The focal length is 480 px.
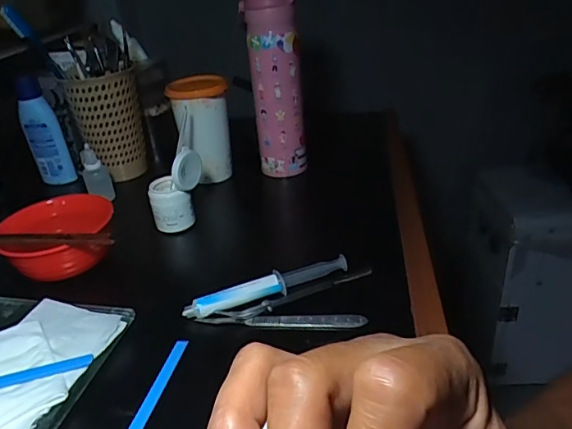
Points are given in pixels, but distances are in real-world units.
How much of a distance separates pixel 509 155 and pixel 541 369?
1.733 feet

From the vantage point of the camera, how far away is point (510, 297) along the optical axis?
3.610 feet

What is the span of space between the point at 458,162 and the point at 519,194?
155mm

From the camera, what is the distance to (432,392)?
13.3 cm

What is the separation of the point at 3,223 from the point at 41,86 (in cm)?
22.6

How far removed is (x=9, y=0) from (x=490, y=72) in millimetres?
732

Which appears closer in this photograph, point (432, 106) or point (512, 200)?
point (432, 106)

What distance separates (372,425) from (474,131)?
3.235 feet

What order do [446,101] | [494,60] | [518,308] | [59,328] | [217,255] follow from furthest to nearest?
1. [518,308]
2. [446,101]
3. [494,60]
4. [217,255]
5. [59,328]

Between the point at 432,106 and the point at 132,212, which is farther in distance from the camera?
the point at 432,106

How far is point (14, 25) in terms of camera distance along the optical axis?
52.9 centimetres

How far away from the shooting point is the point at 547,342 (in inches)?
45.10

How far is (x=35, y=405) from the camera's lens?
32.4 cm

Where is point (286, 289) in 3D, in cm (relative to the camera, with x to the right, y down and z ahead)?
(0.1, 6.4, 41.6)

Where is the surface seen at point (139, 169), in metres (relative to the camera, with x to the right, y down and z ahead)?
(-0.203, -0.063, 0.672)

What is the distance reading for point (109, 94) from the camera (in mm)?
591

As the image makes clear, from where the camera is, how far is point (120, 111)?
612 mm

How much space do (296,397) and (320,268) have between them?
28.6 cm

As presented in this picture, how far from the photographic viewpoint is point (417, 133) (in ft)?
3.29

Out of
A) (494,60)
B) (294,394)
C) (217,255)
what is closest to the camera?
(294,394)

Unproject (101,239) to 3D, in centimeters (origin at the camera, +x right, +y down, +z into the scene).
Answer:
(-16.1, 2.1, 42.3)

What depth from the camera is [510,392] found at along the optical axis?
1.23m

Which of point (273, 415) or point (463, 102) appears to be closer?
point (273, 415)
